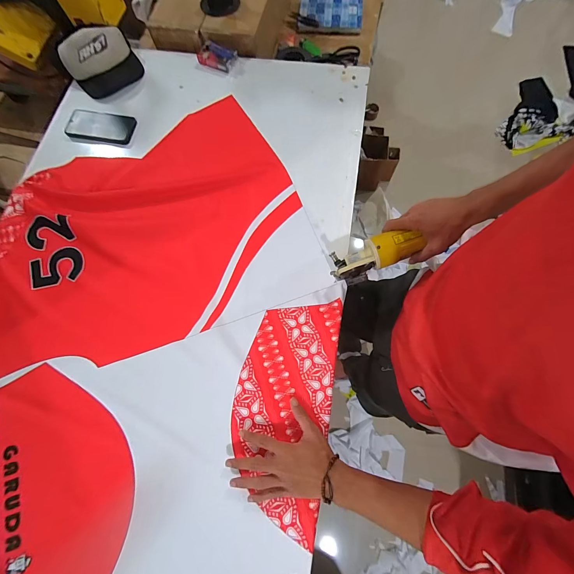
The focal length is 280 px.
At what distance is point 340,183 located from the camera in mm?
647

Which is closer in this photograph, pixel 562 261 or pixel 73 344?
pixel 562 261

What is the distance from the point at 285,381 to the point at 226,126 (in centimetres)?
61.7

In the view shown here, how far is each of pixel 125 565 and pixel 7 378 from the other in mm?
397

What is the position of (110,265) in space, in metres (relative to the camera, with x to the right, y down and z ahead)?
(-0.380, -0.047, 0.611)

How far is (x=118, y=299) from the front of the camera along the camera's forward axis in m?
0.595

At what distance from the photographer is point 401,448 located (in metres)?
1.177

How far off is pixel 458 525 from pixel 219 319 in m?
0.459

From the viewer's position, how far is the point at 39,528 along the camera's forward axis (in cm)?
46.7

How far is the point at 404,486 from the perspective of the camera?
1.300 feet

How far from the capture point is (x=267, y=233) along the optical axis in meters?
0.614

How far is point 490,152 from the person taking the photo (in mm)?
1530

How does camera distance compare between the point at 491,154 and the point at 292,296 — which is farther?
the point at 491,154

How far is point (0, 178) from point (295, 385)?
1.043 metres

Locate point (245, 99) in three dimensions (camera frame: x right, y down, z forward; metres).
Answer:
(-0.107, -0.481, 0.725)

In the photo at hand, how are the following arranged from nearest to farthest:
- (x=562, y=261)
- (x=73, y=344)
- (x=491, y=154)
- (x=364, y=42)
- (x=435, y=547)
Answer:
(x=562, y=261) → (x=435, y=547) → (x=73, y=344) → (x=364, y=42) → (x=491, y=154)

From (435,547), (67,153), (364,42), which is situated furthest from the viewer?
(364,42)

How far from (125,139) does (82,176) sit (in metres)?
0.142

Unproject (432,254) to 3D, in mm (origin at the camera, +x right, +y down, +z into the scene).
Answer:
(251, -57, 491)

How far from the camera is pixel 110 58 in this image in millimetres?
768

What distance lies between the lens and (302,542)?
1.492 ft

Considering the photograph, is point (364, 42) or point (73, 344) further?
point (364, 42)

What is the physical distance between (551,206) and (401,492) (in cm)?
38.5
